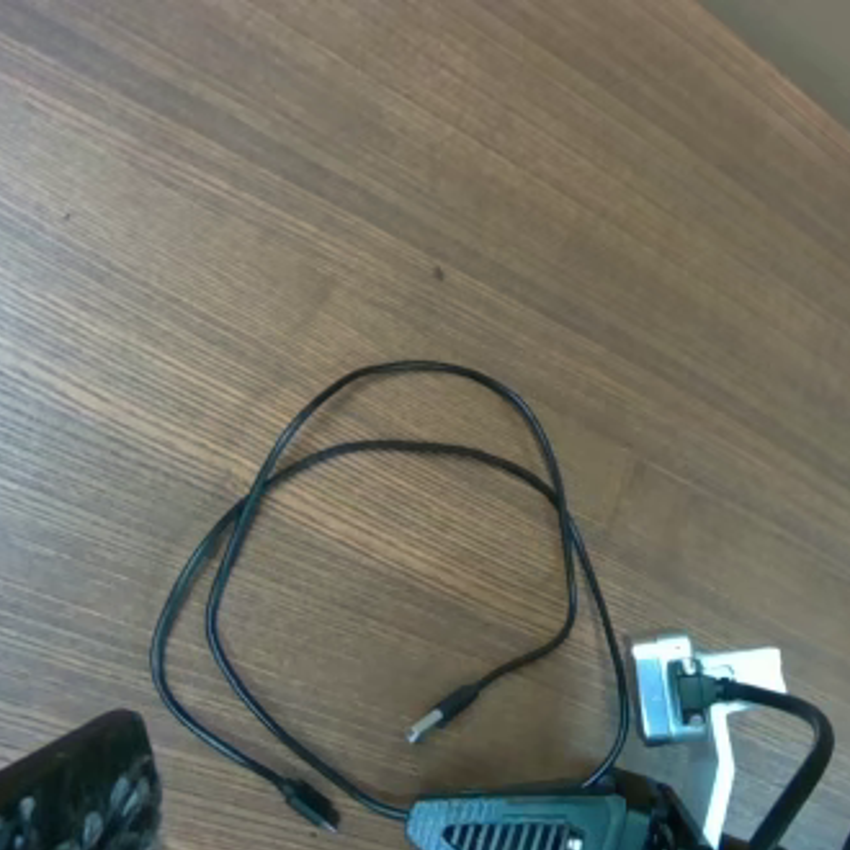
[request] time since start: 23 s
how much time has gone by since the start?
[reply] 23 seconds
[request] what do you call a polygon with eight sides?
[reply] a polygon with eight sides is called an octagon.
[request] Could you tell me the side and height adjustment to line the gripper up with the small plug near (310, 804)?
[reply] Lining the jaws up with the small plug near (310, 804) requires a translation of 0.076 metres to the left and 0.168 metres down.
[request] What is the lateral distance, with direction, from the gripper tips to the metal connector near (428, 725)?
[reply] Laterally, the metal connector near (428, 725) lies away from the gripper tips by 0.037 metres to the left.
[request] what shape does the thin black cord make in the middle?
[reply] rough, overlapping loops
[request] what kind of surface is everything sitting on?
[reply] a brown wood-grain surface
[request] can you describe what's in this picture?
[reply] a thin black cable with plugs on its ends lies looped on a brown surface, with parts of a gripper and a silvery piece with a cord showing along the bottom.
